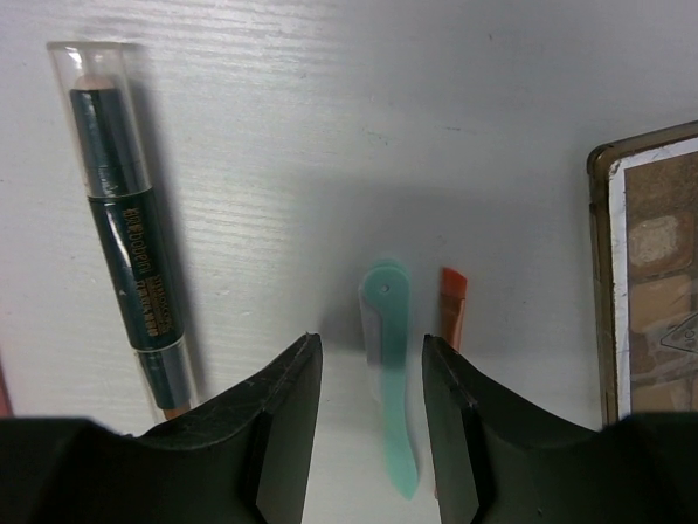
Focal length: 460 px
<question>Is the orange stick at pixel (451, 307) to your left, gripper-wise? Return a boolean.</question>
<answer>false</answer>
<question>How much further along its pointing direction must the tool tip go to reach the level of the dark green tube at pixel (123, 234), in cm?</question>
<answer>1.0</answer>
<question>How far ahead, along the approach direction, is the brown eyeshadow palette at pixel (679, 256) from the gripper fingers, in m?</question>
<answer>0.013</answer>
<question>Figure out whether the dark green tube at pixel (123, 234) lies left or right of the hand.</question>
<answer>left</answer>
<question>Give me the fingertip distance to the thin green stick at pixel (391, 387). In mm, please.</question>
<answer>28</answer>
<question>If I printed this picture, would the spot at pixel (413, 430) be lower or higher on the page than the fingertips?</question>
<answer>lower</answer>
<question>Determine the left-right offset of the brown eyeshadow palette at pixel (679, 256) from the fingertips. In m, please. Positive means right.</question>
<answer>0.093</answer>
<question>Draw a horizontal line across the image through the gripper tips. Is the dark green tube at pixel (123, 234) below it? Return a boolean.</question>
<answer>false</answer>
